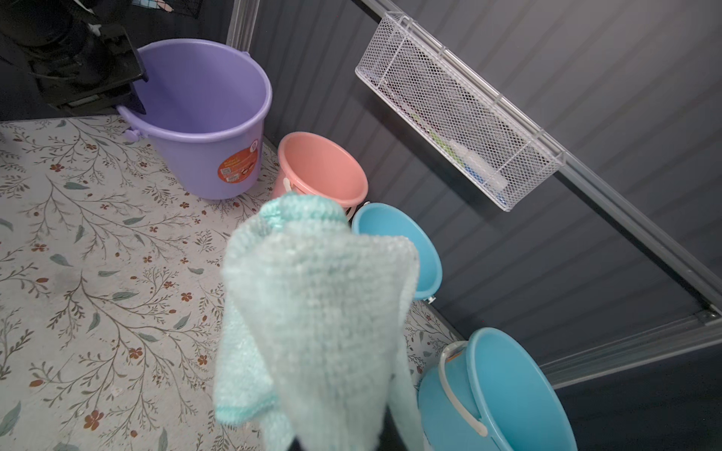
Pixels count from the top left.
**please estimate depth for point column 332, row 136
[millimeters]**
About 742 mm from the camera.

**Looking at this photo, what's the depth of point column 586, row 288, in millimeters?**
Approximately 547 mm.

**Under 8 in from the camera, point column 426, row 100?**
no

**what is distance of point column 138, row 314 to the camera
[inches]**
About 16 in.

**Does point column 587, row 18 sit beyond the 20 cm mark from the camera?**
yes

